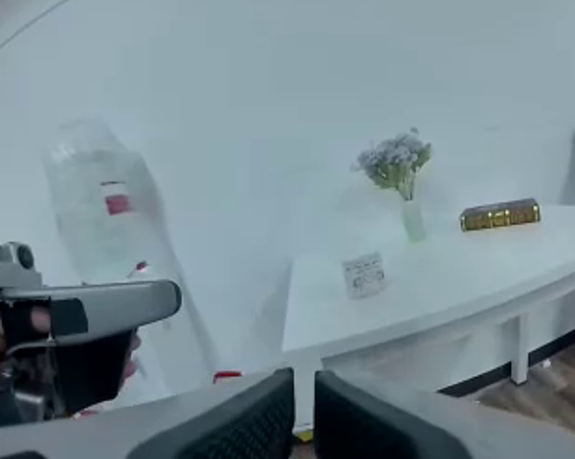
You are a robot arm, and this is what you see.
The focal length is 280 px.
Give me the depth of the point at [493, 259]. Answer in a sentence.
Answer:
Relative to the camera, the point at [493, 259] sits at a depth of 489 mm.
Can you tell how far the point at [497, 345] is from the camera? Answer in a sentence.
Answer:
The scene depth at the point at [497, 345] is 1012 mm.
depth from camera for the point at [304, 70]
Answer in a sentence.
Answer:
Looking through the camera, the point at [304, 70] is about 938 mm away.
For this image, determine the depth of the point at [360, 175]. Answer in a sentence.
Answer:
The camera is separated from the point at [360, 175] by 961 mm.
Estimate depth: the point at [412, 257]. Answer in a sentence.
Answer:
The estimated depth of the point at [412, 257] from the camera is 674 mm.
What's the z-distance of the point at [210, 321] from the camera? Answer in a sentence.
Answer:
Seen from the camera, the point at [210, 321] lies at a depth of 1035 mm.
